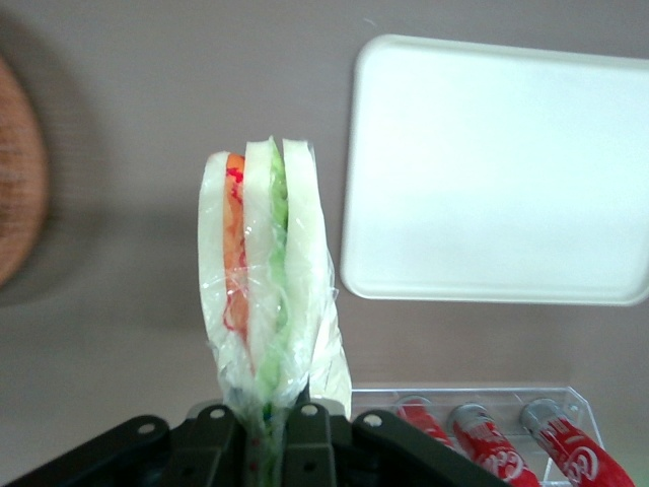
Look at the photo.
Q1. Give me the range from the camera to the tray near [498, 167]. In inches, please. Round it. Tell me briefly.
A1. The camera is 16 inches from the tray near [498, 167].

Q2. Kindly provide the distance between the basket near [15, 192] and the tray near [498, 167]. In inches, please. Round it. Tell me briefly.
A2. Roughly 19 inches in a straight line.

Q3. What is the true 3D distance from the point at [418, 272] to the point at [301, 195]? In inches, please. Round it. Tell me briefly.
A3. 13 inches or so.

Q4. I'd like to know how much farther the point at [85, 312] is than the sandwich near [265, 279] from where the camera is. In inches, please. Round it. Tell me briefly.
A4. Estimated 12 inches.

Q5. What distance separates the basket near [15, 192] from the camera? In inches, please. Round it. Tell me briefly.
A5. It's about 15 inches away.

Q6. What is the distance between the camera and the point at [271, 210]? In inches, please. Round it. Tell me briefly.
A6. The depth is 5 inches.

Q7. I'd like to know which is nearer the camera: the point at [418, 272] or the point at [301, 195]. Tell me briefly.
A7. It looks like the point at [301, 195] is nearer.

